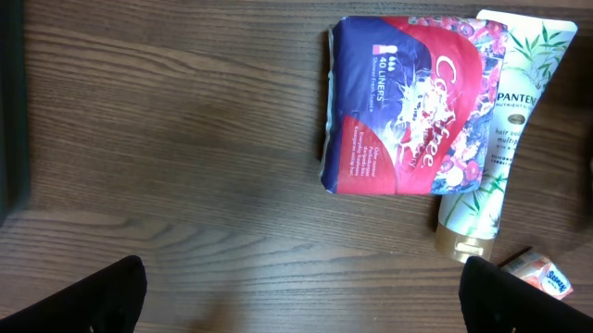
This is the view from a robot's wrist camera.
1. Lateral offset direction of the pale snack packet at (x=532, y=267) relative to the TCP: left or right?
(A) left (B) right
(B)
2. In gripper-forward terms, how far away is the pale snack packet at (x=532, y=267) from the tips?
(A) 5 cm (B) 9 cm (C) 16 cm
(C)
